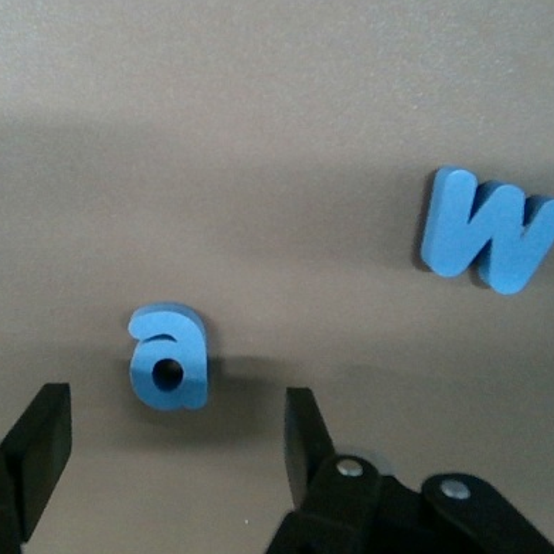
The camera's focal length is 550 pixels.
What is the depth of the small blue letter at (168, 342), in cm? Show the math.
Actual span ≈ 3.4 cm
Endpoints: (167, 303), (170, 409)
Apparent span = √((170 − 167)² + (409 − 303)²) = 106 px
Depth = focal length × actual span / apparent span = 550 × 3.4 / 106 = 17.6 cm
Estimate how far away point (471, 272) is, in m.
0.170
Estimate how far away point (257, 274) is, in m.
0.171
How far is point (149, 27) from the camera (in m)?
0.156
